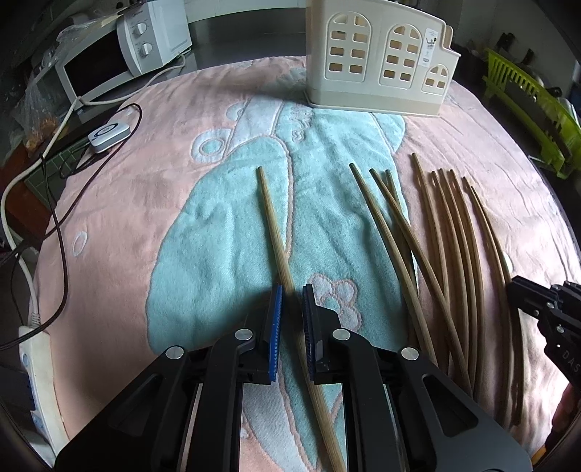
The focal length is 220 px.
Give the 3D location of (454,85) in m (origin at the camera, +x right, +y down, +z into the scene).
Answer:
(0.383, -0.354, 0.334)

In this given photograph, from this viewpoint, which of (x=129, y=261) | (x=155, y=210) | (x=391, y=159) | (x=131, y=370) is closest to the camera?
(x=131, y=370)

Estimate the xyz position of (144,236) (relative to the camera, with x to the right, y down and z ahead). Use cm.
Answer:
(-11.6, 0.1, 14.8)

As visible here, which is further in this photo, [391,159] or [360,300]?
[391,159]

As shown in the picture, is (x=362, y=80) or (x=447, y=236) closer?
(x=447, y=236)

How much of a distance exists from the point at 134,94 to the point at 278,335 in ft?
1.774

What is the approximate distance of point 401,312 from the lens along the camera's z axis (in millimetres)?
121

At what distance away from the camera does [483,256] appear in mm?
136

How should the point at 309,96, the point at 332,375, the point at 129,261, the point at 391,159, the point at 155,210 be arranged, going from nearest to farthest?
the point at 332,375, the point at 129,261, the point at 155,210, the point at 391,159, the point at 309,96

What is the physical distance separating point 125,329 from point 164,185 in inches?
4.92

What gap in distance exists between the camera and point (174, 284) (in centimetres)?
13.0

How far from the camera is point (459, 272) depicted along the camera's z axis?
127mm

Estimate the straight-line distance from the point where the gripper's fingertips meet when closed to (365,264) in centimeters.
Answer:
4.9

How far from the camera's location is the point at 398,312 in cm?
12.1

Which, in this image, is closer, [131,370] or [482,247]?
[131,370]

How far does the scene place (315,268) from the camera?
0.137m

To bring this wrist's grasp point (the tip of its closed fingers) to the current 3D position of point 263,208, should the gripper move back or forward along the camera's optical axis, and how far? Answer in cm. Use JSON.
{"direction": "forward", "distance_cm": 2.8}

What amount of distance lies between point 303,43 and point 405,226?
2.201 feet

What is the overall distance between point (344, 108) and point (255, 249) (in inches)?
7.80

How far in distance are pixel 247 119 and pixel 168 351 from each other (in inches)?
8.99

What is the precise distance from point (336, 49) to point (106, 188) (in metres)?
0.283

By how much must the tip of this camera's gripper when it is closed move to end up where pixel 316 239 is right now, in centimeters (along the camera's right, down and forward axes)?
(1.6, -3.2, 1.5)

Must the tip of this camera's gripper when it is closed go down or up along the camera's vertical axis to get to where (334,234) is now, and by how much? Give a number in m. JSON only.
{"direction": "up", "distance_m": 0.035}

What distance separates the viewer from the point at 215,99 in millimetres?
252

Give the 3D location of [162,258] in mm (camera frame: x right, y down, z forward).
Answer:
(-92, 17, 139)

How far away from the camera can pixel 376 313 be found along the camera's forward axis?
0.122 meters

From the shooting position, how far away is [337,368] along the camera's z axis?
6.8cm
